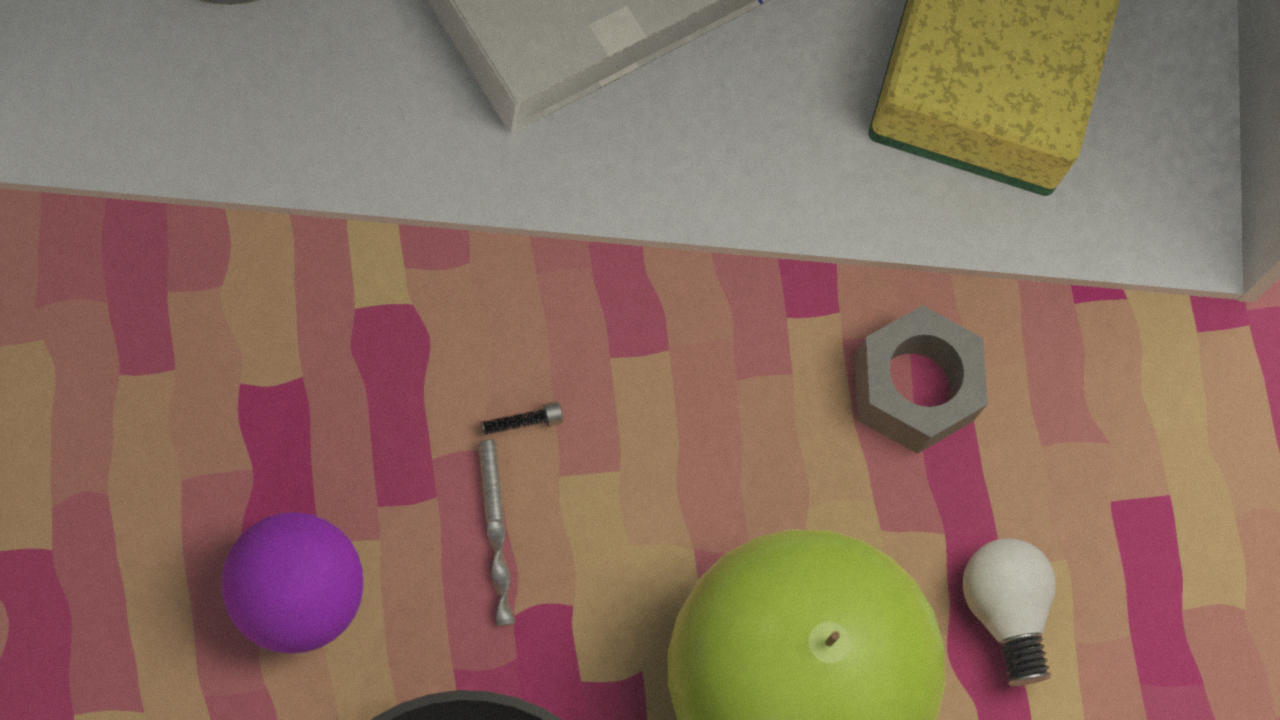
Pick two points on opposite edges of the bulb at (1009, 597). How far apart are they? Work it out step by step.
Physical span ≈ 4.5 cm
Endpoints: (1009, 538), (1009, 684)
Span in pixels = 684 − 538 = 146 px
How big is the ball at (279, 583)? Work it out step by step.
Physical span ≈ 4.2 cm
Endpoints: (222, 588), (362, 577)
Span in pixels = √((362 − 222)² + (588 − 577)²) = 140 px
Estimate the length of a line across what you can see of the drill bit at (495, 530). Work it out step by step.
Physical span ≈ 5.9 cm
Endpoints: (486, 440), (506, 625)
Span in pixels = √((506 − 486)² + (625 − 440)²) = 186 px
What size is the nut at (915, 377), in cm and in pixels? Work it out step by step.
Physical span ≈ 4.4 cm
Endpoints: (860, 346), (979, 412)
Span in pixels = √((979 − 860)² + (412 − 346)²) = 136 px
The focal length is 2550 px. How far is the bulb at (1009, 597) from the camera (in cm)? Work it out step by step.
Distance = focal length × physical span ÷ span in pixels = 2550 × 4.5 ÷ 146 = 78.6 cm
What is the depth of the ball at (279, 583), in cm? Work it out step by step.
Distance = focal length × physical span ÷ span in pixels = 2550 × 4.2 ÷ 140 = 76.5 cm
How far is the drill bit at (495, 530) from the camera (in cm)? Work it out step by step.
Distance = focal length × physical span ÷ span in pixels = 2550 × 5.9 ÷ 186 = 80.9 cm
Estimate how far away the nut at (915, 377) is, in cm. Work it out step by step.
Distance = focal length × physical span ÷ span in pixels = 2550 × 4.4 ÷ 136 = 82.5 cm
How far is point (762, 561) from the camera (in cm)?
74.7
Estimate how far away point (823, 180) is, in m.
0.85
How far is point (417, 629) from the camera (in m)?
0.80
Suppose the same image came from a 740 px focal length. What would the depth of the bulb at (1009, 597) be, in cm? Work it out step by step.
Distance = focal length × physical span ÷ span in pixels = 740 × 4.5 ÷ 146 = 22.8 cm
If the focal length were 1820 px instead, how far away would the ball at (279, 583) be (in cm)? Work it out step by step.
Distance = focal length × physical span ÷ span in pixels = 1820 × 4.2 ÷ 140 = 54.6 cm
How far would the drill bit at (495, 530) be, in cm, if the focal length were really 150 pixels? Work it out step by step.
Distance = focal length × physical span ÷ span in pixels = 150 × 5.9 ÷ 186 = 4.8 cm
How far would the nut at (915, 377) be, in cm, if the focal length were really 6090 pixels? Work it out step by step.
Distance = focal length × physical span ÷ span in pixels = 6090 × 4.4 ÷ 136 = 197.0 cm
